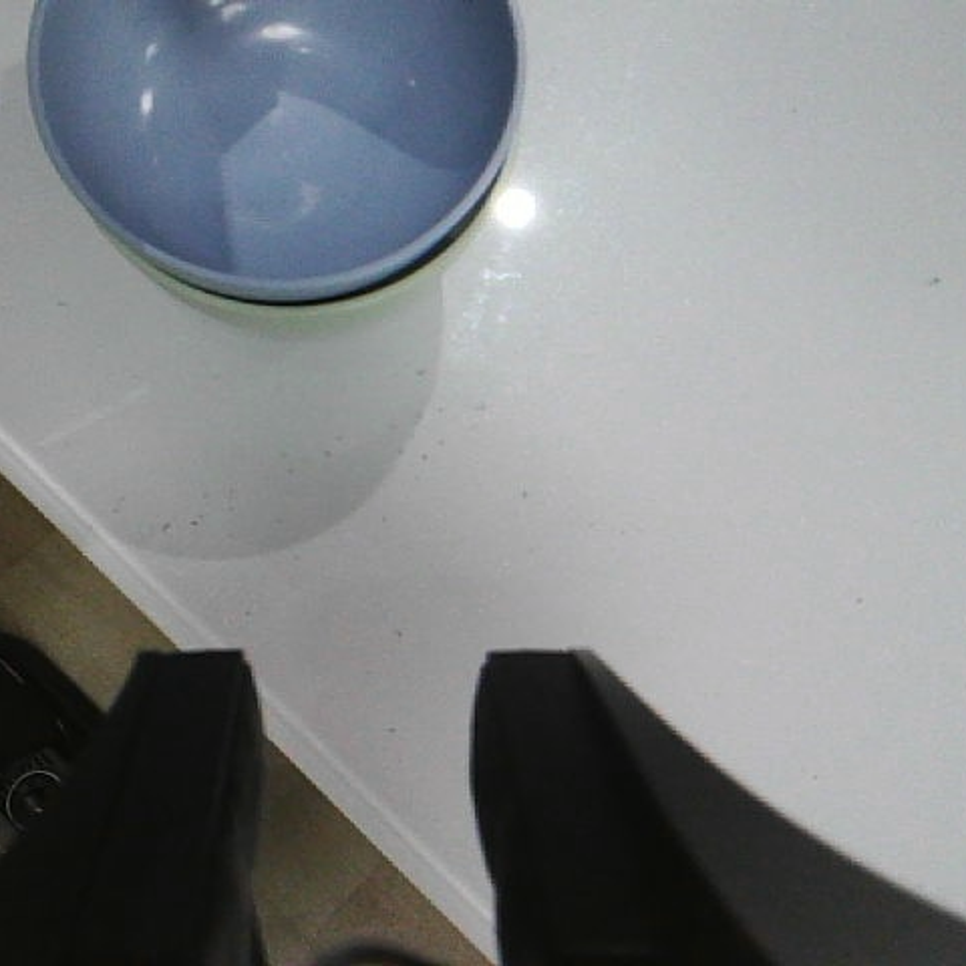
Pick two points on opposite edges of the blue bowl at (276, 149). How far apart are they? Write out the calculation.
Real size ≈ 12.7 cm
Opposite edges: (47, 150), (506, 150)
Size in pixels = 506 − 47 = 459 px
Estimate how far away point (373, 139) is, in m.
0.341
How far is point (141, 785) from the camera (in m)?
0.087
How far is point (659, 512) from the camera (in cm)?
32.6
